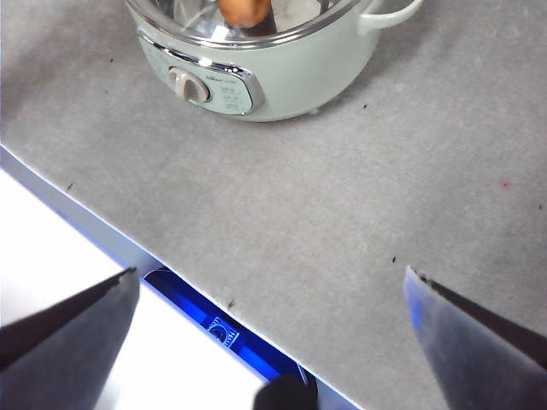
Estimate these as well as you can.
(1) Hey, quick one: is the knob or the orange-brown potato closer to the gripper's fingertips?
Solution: the knob
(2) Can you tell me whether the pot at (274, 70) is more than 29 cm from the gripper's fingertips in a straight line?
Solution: no
